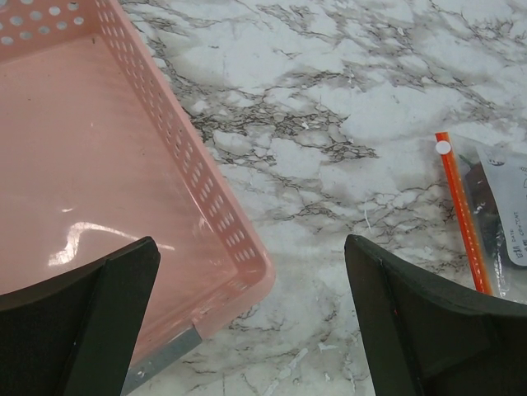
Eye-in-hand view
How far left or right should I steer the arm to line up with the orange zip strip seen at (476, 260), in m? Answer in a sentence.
Compared with the fingertips, the orange zip strip seen at (476, 260) sits off to the side by 0.22 metres right.
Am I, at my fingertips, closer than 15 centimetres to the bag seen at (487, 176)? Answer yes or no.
No
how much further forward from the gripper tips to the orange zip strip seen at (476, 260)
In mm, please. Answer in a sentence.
The fingertips would draw level with the orange zip strip seen at (476, 260) after a forward move of 78 millimetres.
